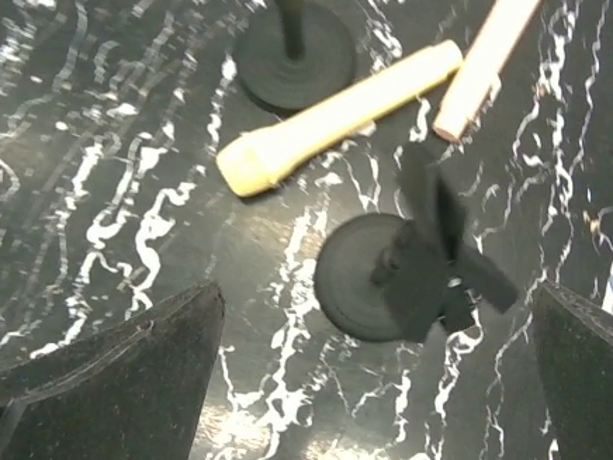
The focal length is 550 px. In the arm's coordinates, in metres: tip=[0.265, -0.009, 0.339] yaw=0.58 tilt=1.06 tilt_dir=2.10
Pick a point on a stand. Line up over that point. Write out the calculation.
Stand: pixel (293, 55)
Spot straight below the gripper: (342, 315)
Gap right in the image ≈ -0.048 m
Gap up in the image ≈ 0.222 m
Image right, in the arm's axes = (cos(yaw), sin(yaw)) = (cos(0.58), sin(0.58)) = (0.836, 0.548)
Image up, in the arm's axes = (-sin(yaw), cos(yaw)) = (-0.548, 0.836)
Move = gap right × image right + gap up × image up = -0.048 × (0.836, 0.548) + 0.222 × (-0.548, 0.836) = (-0.162, 0.159) m
New position = tip + move = (0.265, -0.009) + (-0.162, 0.159) = (0.103, 0.150) m
Length of the move = √((-0.162)² + 0.159²) = 0.227 m
Already lined up (within 0.02 m)? 0.227 ≥ 0.02, so no
